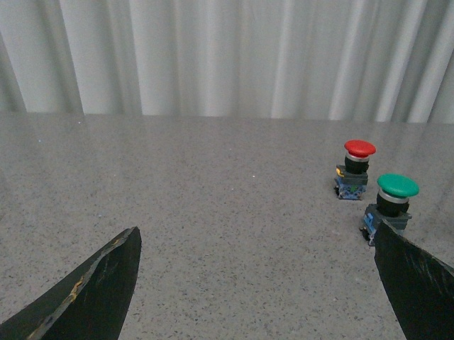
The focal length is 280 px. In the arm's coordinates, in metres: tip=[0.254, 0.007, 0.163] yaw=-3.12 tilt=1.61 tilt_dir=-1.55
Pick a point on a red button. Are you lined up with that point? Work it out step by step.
Red button: pixel (360, 149)
Spot straight below the gripper: below the image
Offset right in the image ≈ 0.157 m
Offset up in the image ≈ 0.244 m
Image right, in the arm's axes = (cos(yaw), sin(yaw)) = (cos(-3.12), sin(-3.12)) = (-1.000, -0.022)
Image up, in the arm's axes = (-sin(yaw), cos(yaw)) = (0.022, -1.000)
Move = offset right × image right + offset up × image up = 0.157 × (-1.000, -0.022) + 0.244 × (0.022, -1.000) = (-0.152, -0.247) m
New position = tip + move = (0.254, 0.007) + (-0.152, -0.247) = (0.102, -0.240) m
Distance to move = √((-0.152)² + (-0.247)²) = 0.290 m
Lined up (within 0.02 m)? 0.290 ≥ 0.02, so no
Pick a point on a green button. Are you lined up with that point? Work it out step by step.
Green button: pixel (397, 186)
Spot straight below the gripper: below the image
Offset right in the image ≈ 0.158 m
Offset up in the image ≈ 0.156 m
Image right, in the arm's axes = (cos(yaw), sin(yaw)) = (cos(-3.12), sin(-3.12)) = (-1.000, -0.022)
Image up, in the arm's axes = (-sin(yaw), cos(yaw)) = (0.022, -1.000)
Move = offset right × image right + offset up × image up = 0.158 × (-1.000, -0.022) + 0.156 × (0.022, -1.000) = (-0.155, -0.159) m
New position = tip + move = (0.254, 0.007) + (-0.155, -0.159) = (0.099, -0.152) m
Distance to move = √((-0.155)² + (-0.159)²) = 0.222 m
Lined up (within 0.02 m)? 0.222 ≥ 0.02, so no
